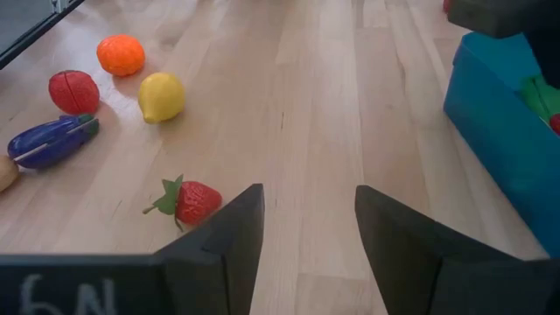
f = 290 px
Q: Moving the lemon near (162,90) which way, right or left, would make it less off-centre in the picture?
A: right
Q: Relative to the strawberry near (191,200), is steering to the right a move toward or away from it?
A: away from
Q: Reading the photo as a north-up map, which of the lemon or the strawberry near (191,200) would you reach first when walking in from its northern edge?
A: the lemon
Q: If you index the photo as a matrix with rows counted from the top, does the lemon sit in an earlier row than the strawberry near (191,200)?
A: yes
Q: Would someone who claims the strawberry near (191,200) lies right of the image centre be mistaken?
A: yes
